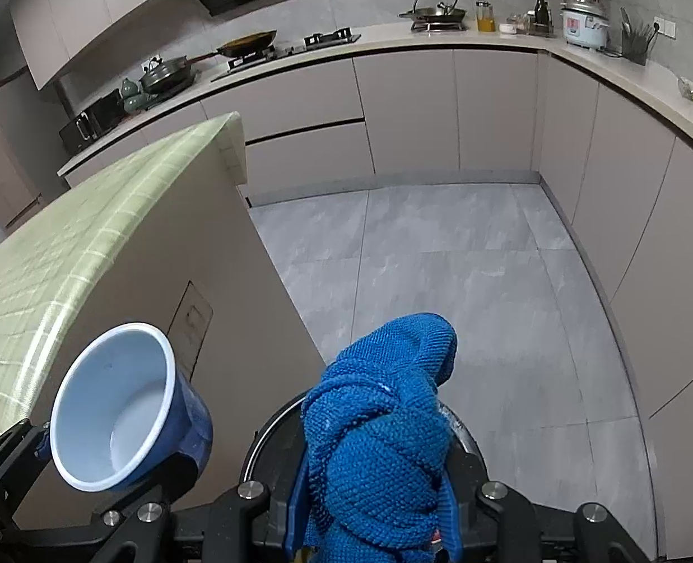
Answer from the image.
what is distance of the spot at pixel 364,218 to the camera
Looks like 1.676 m.
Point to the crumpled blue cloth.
383,454
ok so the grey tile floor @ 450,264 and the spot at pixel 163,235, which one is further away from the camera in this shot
I'd go with the grey tile floor @ 450,264.
